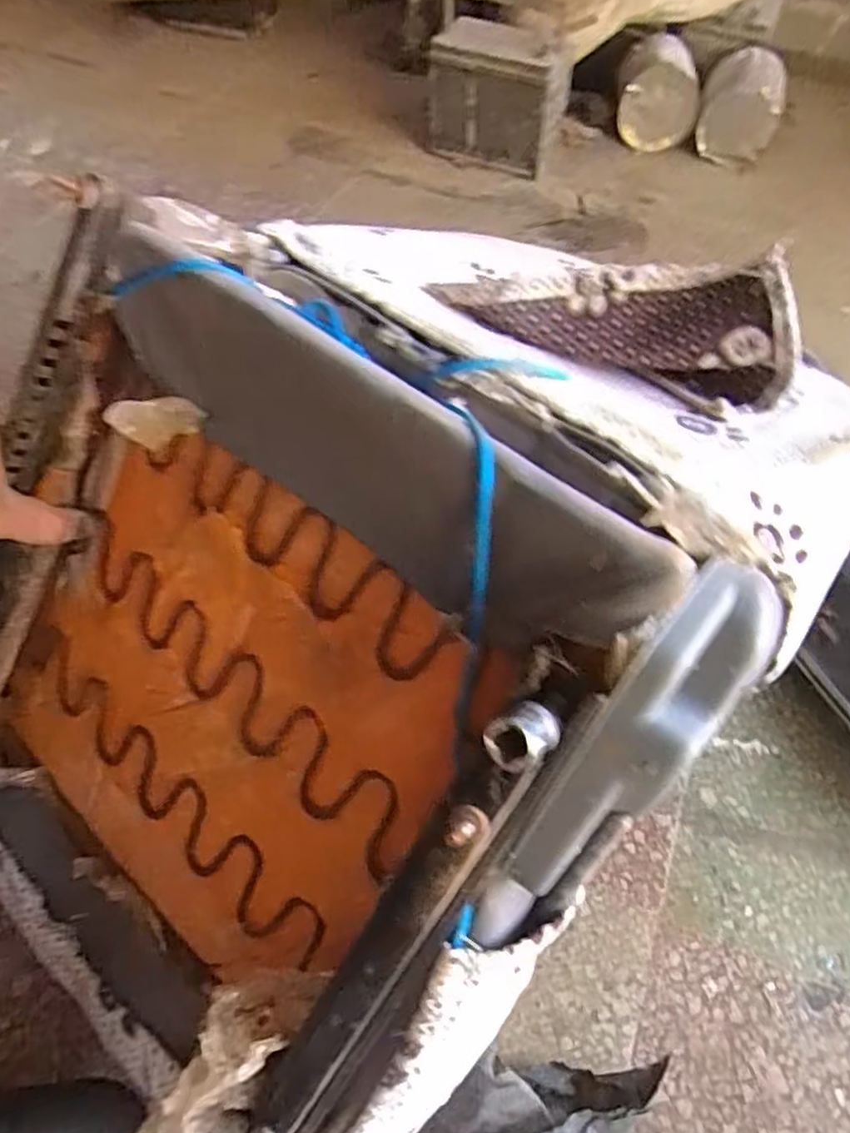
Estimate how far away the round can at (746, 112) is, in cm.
131.2
